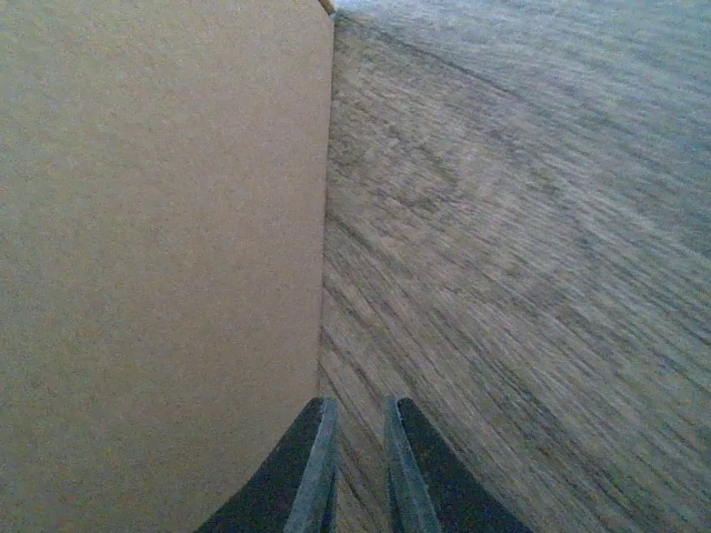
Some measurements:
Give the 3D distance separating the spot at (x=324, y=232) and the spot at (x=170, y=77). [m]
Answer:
0.060 m.
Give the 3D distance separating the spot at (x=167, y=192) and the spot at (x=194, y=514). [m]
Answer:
0.064 m.
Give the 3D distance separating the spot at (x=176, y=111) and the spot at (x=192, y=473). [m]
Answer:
0.071 m.
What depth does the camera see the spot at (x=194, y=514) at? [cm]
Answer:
8.6 cm.
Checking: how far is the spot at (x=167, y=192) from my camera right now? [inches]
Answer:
3.2 in.
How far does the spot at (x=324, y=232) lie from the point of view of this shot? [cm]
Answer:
12.9 cm.
